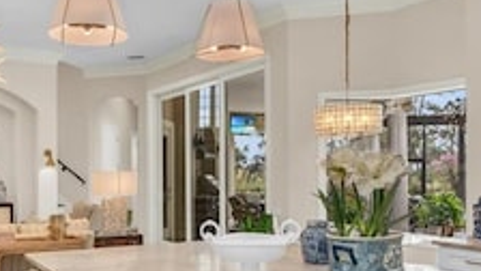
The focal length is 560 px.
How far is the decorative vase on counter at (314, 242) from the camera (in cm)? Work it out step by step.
Opposite edges: (315, 219), (313, 264)
Actual span ≈ 21.0 cm
Span in the image = √((315 - 313)² + (264 - 219)²) = 45 px
Distance from the camera = focal length × actual span / span in the image = 560 × 21.0 / 45 = 261.3 cm
